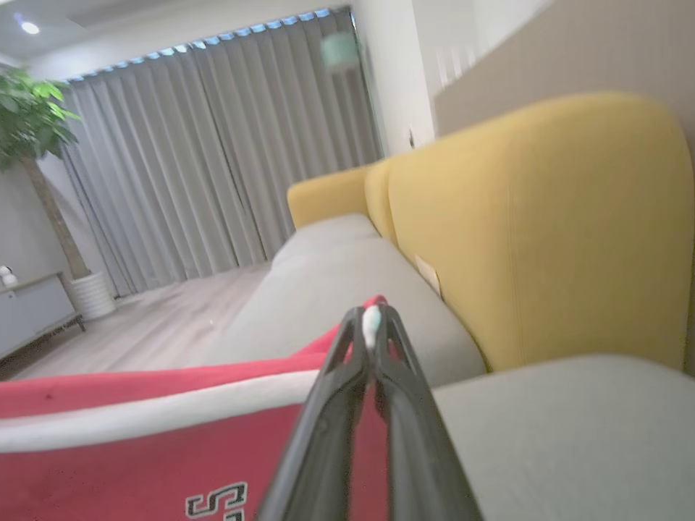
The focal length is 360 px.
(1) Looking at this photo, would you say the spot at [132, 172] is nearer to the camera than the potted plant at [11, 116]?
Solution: No.
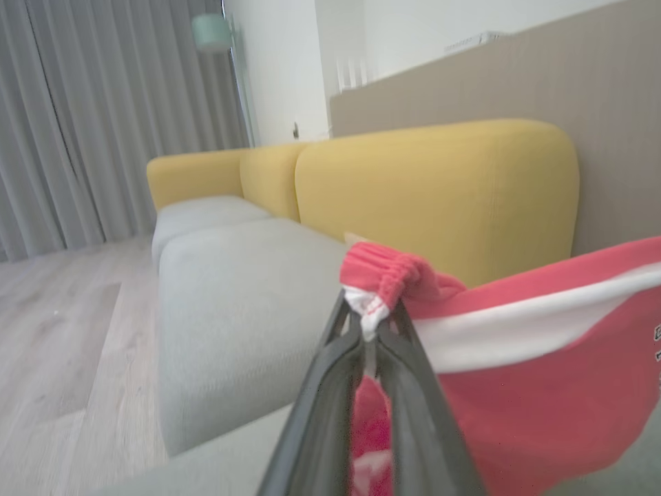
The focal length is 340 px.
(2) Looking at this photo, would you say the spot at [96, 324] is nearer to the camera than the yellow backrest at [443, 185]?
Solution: No.
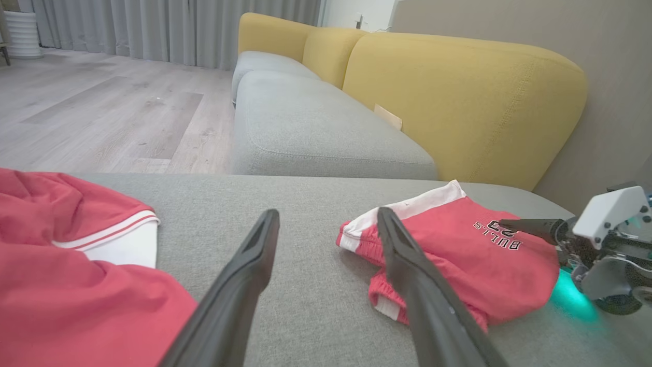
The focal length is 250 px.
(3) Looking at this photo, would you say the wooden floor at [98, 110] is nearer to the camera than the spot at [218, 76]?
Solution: Yes.
